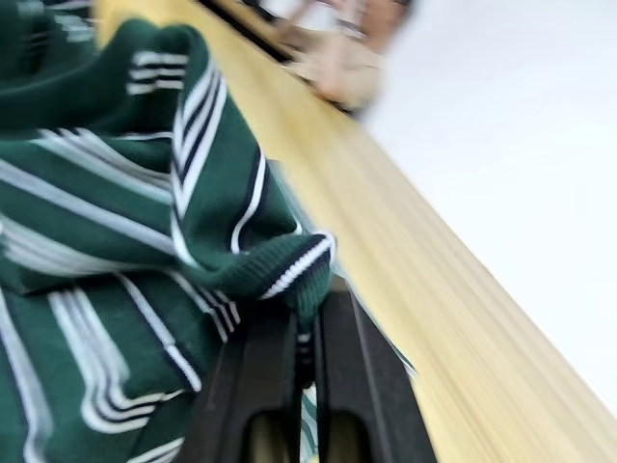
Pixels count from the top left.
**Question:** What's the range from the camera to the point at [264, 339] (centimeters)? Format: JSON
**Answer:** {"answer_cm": 6.2}

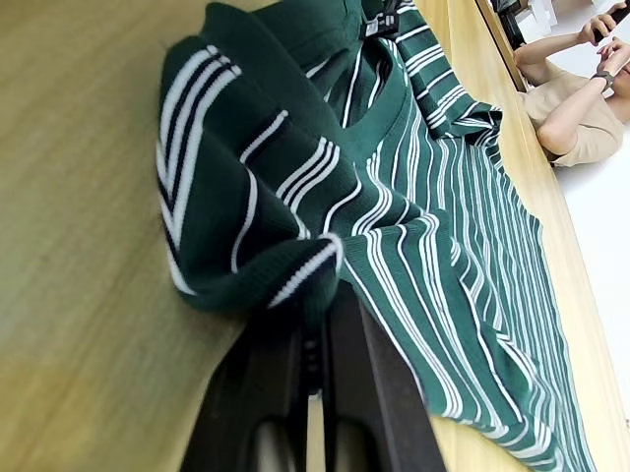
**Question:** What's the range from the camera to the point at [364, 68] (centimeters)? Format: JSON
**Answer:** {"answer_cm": 18.1}

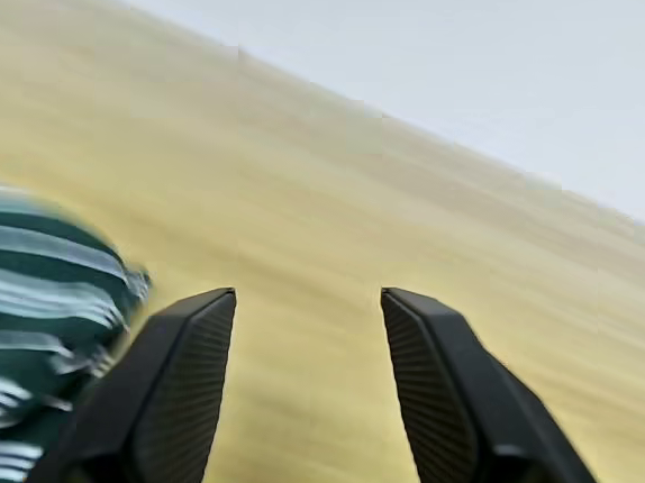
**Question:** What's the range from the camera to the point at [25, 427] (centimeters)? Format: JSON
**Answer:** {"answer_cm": 10.2}

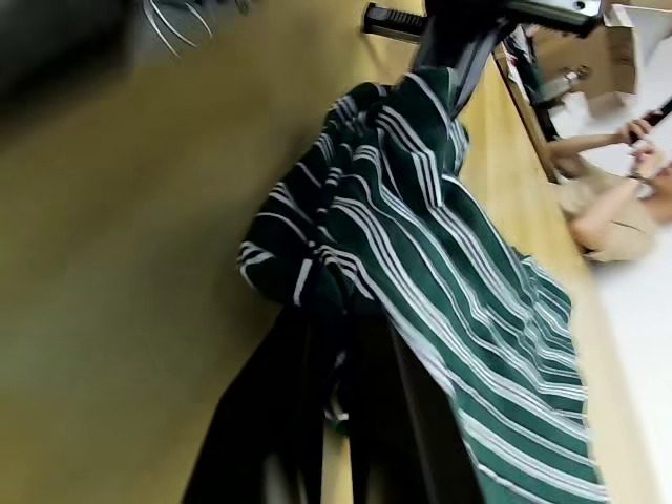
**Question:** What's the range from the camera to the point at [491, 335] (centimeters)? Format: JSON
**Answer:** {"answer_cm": 17.5}

